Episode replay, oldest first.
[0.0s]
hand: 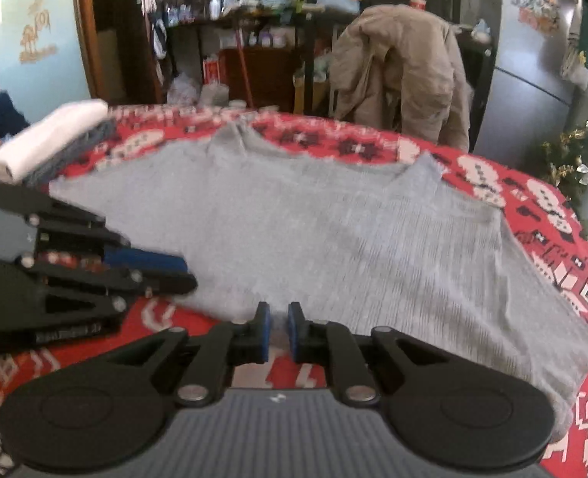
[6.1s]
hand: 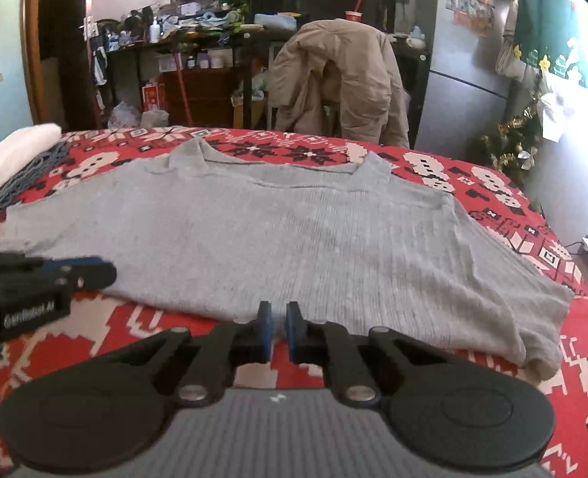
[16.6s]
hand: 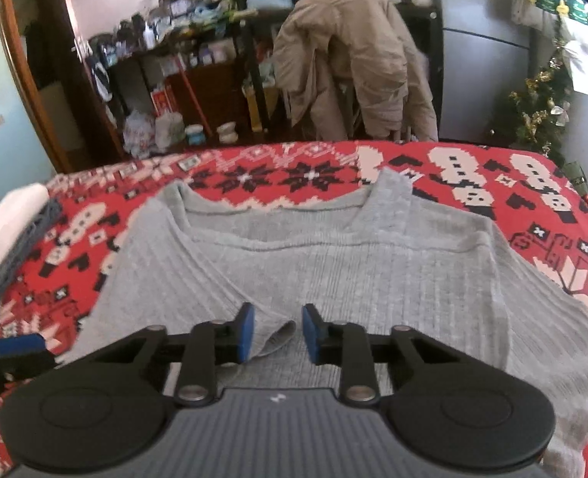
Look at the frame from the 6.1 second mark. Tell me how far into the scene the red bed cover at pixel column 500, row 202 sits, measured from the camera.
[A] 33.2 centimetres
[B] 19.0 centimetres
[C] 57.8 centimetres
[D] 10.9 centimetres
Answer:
A
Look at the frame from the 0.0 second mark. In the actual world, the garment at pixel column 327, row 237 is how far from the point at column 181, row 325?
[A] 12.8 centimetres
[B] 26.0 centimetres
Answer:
A
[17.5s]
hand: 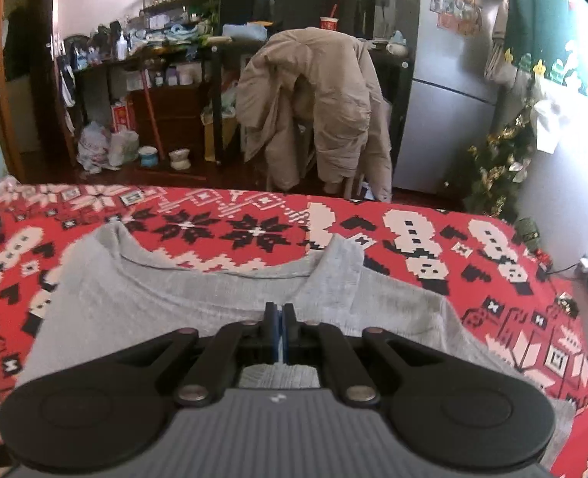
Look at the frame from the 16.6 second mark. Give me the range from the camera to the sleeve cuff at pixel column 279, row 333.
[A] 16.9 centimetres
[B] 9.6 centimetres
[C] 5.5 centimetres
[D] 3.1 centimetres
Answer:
A
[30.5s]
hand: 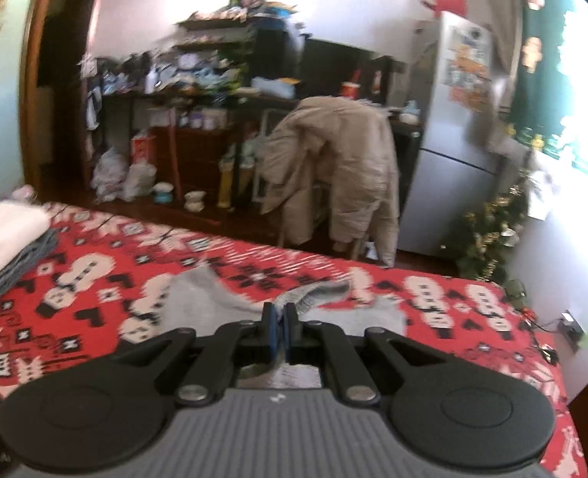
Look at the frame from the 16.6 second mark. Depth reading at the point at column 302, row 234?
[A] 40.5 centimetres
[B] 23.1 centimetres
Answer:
B
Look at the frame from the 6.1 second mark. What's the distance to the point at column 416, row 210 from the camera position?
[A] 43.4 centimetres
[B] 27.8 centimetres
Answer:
B
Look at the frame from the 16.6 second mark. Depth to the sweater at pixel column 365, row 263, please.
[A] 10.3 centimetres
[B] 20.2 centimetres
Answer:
B
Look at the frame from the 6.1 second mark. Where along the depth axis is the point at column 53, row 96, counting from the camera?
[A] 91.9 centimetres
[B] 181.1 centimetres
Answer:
B
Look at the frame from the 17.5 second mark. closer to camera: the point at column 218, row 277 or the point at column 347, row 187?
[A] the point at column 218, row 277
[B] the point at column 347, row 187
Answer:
A
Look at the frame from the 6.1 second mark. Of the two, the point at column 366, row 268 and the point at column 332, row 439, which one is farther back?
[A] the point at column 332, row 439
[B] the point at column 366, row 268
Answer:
B
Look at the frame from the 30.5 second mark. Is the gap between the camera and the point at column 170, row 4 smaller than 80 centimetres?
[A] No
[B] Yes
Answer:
A
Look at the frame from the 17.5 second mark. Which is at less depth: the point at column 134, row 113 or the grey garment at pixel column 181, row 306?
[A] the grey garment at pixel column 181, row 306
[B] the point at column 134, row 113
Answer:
A
